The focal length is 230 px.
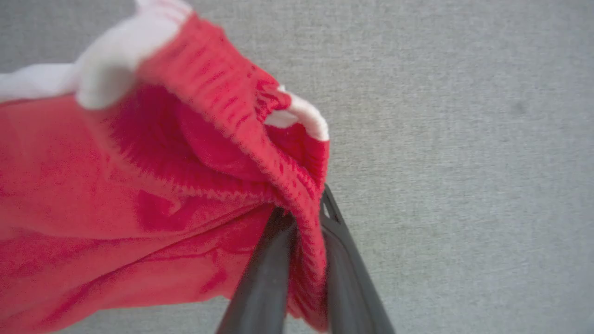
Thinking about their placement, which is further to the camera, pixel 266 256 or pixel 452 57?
pixel 452 57

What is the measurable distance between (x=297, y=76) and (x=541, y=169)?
0.512ft

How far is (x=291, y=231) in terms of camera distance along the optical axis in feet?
0.25

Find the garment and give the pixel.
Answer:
(139, 185)

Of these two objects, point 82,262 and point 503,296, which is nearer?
point 82,262

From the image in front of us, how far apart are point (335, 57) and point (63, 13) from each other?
14.0 cm

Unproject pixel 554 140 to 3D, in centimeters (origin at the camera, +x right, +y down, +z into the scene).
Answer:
(15.7, -1.5, 13.4)

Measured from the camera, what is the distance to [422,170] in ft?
0.41

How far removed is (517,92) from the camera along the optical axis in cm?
12.8

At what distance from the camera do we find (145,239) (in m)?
0.11

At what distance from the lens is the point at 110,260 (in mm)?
114

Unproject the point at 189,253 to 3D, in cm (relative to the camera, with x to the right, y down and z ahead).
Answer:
(-5.6, 4.6, 11.8)

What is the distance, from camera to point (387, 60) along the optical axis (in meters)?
0.12

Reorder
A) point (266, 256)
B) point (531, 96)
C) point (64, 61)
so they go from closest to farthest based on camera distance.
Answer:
point (266, 256) < point (64, 61) < point (531, 96)

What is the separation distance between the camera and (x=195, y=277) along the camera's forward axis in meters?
0.12

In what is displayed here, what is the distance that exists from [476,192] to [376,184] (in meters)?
0.06

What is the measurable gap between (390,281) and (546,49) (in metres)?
0.17

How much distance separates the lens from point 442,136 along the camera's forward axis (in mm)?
125
